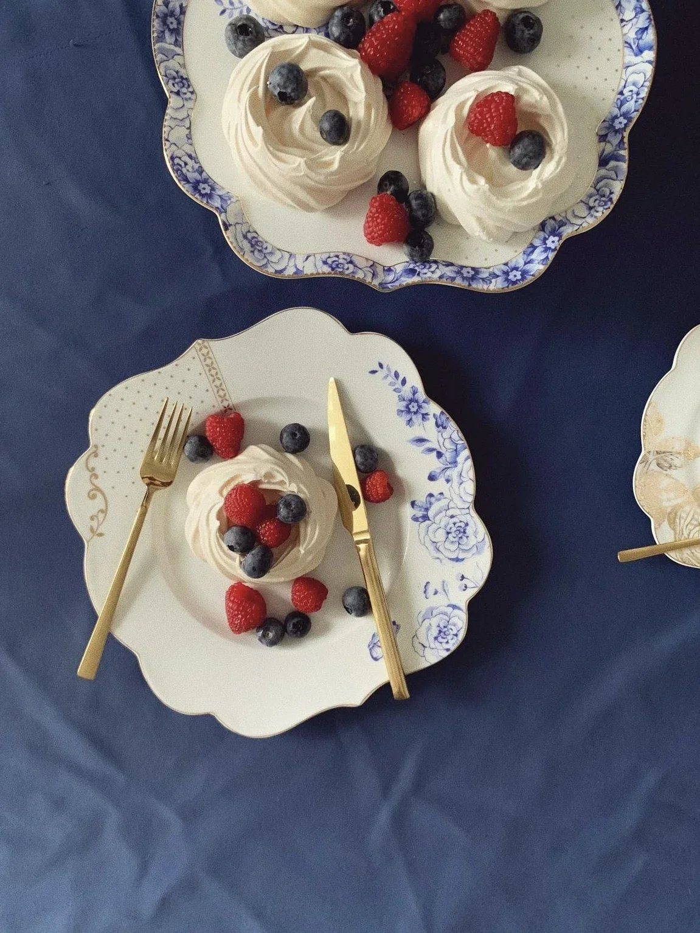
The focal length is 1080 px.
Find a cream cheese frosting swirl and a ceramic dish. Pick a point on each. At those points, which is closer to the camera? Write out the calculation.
Cream cheese frosting swirl: at (294, 128), depth ~ 50.9 cm
Ceramic dish: at (193, 592), depth ~ 61.3 cm
Compare the depths: 50.9 < 61.3
Closer to the camera: cream cheese frosting swirl
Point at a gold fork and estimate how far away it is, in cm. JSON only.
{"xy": [153, 480], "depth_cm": 59.5}
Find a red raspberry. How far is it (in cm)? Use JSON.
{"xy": [388, 45], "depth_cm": 49.3}
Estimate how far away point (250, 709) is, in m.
0.608
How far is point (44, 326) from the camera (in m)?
0.614
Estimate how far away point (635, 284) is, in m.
0.600
